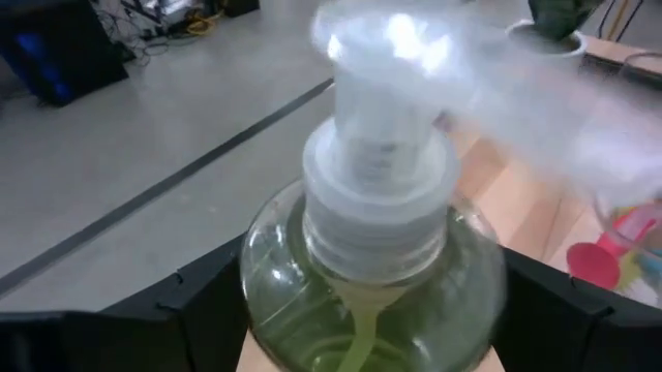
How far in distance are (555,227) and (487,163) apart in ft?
0.34

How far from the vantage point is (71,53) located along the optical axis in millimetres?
1944

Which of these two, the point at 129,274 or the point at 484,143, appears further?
the point at 129,274

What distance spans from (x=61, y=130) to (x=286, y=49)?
1.52 metres

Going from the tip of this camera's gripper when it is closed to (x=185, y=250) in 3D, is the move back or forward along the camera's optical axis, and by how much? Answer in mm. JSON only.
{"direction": "forward", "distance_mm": 1215}

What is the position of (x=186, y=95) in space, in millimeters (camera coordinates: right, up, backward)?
(-929, 593, -2102)

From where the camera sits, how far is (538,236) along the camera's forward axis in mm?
325

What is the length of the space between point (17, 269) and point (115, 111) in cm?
107.3

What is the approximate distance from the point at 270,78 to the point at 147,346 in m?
2.33

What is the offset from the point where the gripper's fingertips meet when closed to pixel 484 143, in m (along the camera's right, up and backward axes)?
(0.181, 0.078, -0.313)

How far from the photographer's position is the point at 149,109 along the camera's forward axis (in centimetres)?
201.5

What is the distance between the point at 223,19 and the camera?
113.93 inches

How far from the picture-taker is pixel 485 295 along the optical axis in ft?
0.25

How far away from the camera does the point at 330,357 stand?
75 millimetres

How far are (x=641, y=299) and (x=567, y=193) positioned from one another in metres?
0.15

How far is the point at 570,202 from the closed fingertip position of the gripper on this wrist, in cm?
34.3

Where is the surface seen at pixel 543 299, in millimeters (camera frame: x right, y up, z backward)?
(44, -23, -70)

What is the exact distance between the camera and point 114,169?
165.5 cm

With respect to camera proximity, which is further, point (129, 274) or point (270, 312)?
point (129, 274)

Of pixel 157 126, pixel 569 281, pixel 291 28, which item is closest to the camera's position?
pixel 569 281

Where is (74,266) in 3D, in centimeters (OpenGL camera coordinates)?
(-101.0, -29.9, -129.1)

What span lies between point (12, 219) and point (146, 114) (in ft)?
2.75

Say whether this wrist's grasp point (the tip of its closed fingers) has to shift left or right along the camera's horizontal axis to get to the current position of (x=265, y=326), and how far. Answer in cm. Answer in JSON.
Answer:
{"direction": "left", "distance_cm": 2.6}

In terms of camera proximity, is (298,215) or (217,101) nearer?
(298,215)

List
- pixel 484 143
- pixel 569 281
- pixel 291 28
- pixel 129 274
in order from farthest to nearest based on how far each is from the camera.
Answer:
pixel 291 28 > pixel 129 274 > pixel 484 143 > pixel 569 281

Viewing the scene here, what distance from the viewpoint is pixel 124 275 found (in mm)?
1258

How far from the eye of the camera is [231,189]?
1.54 meters
